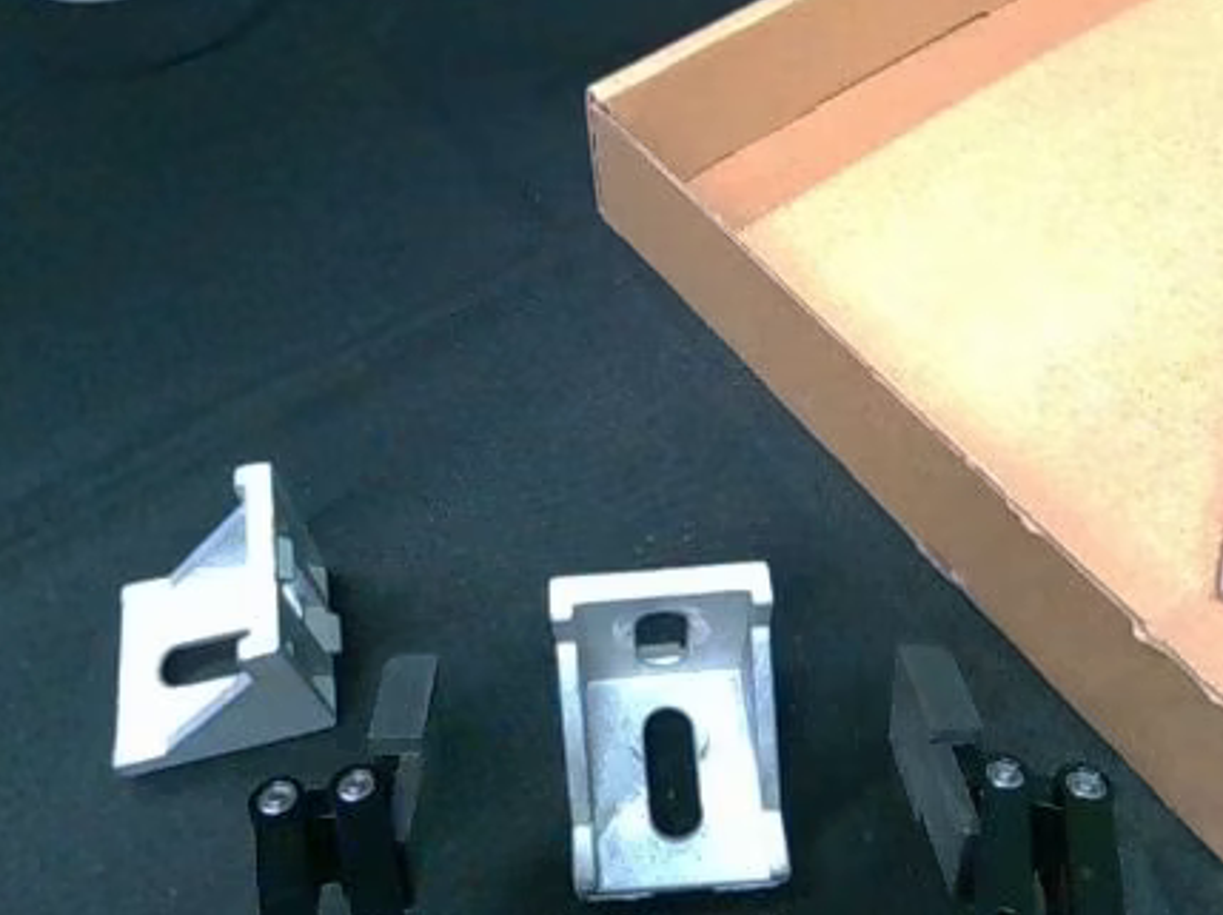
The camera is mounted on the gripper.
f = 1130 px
Tell me how far into the scene the angle iron at (665, 765) sits, measured from the camera. No need to be exact. Reply in plain English.
Looks like 192 millimeters.
Determine the physical width of the angle iron at (665, 765). No need to be exact. Reply in plain English.
That'd be about 34 millimeters.
